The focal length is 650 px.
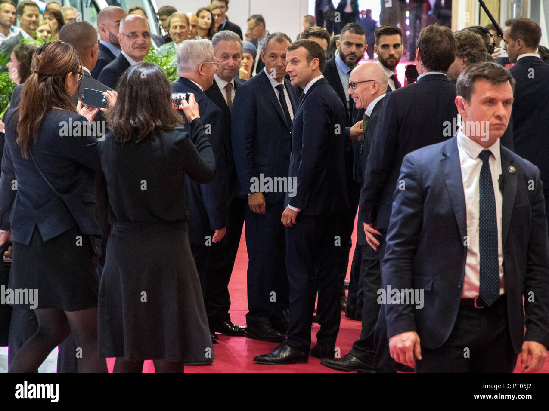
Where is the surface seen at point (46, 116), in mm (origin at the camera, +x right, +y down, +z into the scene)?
(-911, -355, 2581)

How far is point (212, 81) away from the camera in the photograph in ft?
13.0

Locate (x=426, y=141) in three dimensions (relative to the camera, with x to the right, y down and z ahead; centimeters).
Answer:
(70, -29, 296)

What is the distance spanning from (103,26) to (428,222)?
3.44 meters

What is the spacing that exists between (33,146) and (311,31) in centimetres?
303

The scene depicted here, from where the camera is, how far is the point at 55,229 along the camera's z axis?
2565mm

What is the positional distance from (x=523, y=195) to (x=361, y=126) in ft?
6.47

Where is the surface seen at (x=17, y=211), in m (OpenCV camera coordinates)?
(-1.05, 0.02, 2.64)

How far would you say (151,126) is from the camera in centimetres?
238

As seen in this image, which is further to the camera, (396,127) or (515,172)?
(396,127)

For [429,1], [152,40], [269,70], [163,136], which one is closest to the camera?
[163,136]

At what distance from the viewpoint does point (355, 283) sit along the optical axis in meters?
4.52

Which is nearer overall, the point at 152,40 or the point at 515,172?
the point at 515,172

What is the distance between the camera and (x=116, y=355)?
248 centimetres

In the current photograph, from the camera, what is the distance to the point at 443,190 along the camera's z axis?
198 cm

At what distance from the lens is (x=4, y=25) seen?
22.3 ft

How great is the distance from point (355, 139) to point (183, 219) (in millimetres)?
1807

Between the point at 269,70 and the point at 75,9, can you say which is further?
the point at 75,9

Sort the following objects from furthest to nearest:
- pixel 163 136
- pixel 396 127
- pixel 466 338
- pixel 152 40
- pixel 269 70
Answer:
pixel 152 40
pixel 269 70
pixel 396 127
pixel 163 136
pixel 466 338

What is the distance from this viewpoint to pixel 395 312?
199 centimetres

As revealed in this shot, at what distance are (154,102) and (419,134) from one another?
1.23 m

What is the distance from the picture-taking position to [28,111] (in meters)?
2.58

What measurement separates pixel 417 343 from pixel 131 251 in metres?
1.10
